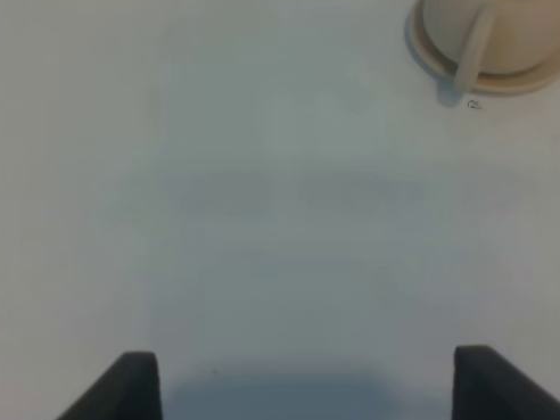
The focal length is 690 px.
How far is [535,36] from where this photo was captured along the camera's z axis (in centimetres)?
40.6

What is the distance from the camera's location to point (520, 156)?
404 millimetres

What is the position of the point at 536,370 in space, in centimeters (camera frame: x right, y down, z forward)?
(12.5, 7.8, 34.2)

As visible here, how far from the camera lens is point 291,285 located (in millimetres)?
361

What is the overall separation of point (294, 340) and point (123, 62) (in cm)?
21.1

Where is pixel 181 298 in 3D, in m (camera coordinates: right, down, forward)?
(-0.050, 0.045, 0.356)

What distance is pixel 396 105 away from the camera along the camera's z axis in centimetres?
42.3

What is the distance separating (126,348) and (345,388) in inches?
4.24

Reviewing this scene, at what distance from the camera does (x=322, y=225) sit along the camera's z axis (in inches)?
14.85

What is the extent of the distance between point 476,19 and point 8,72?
28.2 cm

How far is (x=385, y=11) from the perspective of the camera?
464mm

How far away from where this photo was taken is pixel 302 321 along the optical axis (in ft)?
1.152

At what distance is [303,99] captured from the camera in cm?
42.4

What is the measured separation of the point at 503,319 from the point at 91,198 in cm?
22.7

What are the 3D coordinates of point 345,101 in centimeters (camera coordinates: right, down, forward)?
(4.0, -6.7, 42.4)

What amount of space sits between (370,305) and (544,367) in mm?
88

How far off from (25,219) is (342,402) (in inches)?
7.59

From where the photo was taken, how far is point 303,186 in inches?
15.38
